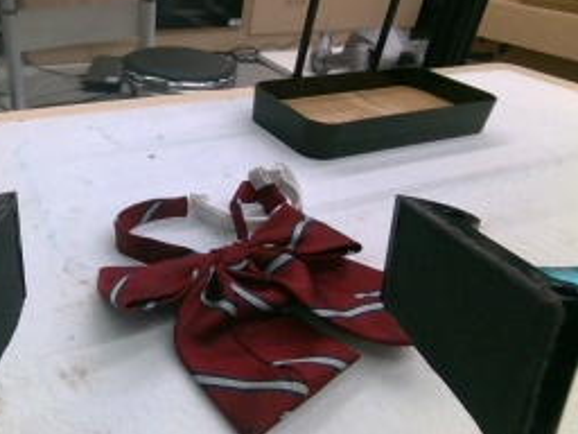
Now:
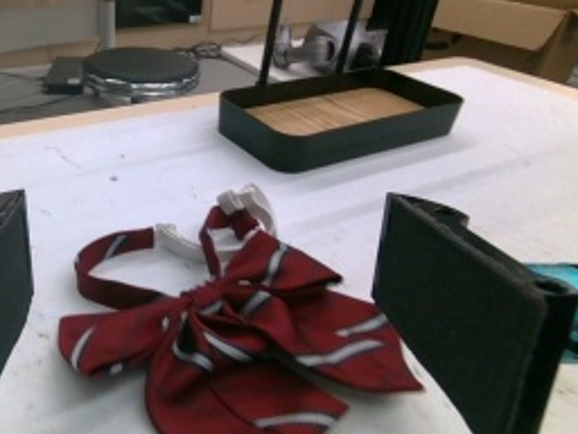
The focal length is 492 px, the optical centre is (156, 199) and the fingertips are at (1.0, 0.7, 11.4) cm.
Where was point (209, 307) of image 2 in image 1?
[236, 265]
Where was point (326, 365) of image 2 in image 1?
[341, 318]
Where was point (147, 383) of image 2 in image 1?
[176, 324]
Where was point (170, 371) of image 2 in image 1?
[197, 314]
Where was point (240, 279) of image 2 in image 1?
[265, 242]
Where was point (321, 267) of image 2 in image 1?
[342, 237]
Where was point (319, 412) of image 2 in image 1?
[332, 357]
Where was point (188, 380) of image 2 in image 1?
[213, 322]
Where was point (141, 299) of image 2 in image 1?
[173, 254]
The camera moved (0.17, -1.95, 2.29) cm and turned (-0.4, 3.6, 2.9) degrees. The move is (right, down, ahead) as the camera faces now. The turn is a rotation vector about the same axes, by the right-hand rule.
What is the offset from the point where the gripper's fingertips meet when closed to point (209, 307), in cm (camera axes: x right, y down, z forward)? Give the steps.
Same point in image 1: (236, 265)
Lens distortion: small
With the camera's turn undone = (236, 265) rotated by (0.4, -3.6, -2.9) degrees = (208, 258)
Parallax in y = 258 - 307 = -49 px
Pixels from centre = 258 - 199 = 59 px
Depth = (focal length * move down - pixels from centre * move ahead) / parallax = (492 * (-1.95) - 59 * 2.29) / (-49) = (-959.4 - 135.11) / (-49) = -1094.51 / (-49) = 22.3 cm
Right of the camera = (x - centre x) * depth / focal length = (209 - 156) * 22.3 / 492 = 2.4 cm
Down from the camera = (y - centre y) * depth / focal length = (307 - 199) * 22.3 / 492 = 4.9 cm
Offset = (right, down, depth) - fingertips = (2.4, 4.9, 22.3) - (1.0, 0.7, 11.4) = (1.4, 4.2, 10.9) cm
Between the fingers? no
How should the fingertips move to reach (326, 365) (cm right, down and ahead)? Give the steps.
Same point in image 1: (341, 318)
Lens distortion: small
With the camera's turn undone = (341, 318) rotated by (0.4, -3.6, -2.9) degrees = (312, 303)
Parallax in y = 303 - 365 = -62 px
Pixels from centre = 303 - 199 = 104 px
Depth = (focal length * move down - pixels from centre * move ahead) / parallax = (492 * (-1.95) - 104 * 2.29) / (-62) = (-959.4 - 238.16) / (-62) = -1197.56 / (-62) = 19.3 cm
Right of the camera = (x - centre x) * depth / focal length = (326 - 156) * 19.3 / 492 = 6.7 cm
Down from the camera = (y - centre y) * depth / focal length = (365 - 199) * 19.3 / 492 = 6.5 cm
Offset = (right, down, depth) - fingertips = (6.7, 6.5, 19.3) - (1.0, 0.7, 11.4) = (5.7, 5.8, 7.9) cm
Between the fingers? no
